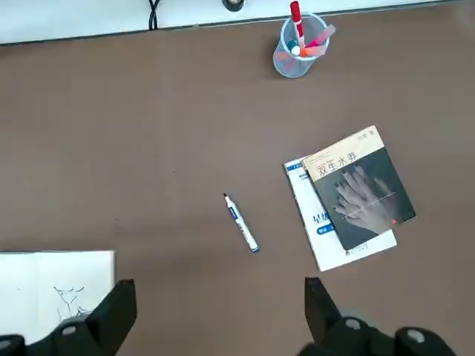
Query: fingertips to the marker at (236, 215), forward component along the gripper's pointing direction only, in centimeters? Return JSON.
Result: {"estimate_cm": 43.3}
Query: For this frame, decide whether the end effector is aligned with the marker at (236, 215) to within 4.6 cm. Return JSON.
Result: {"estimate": false}
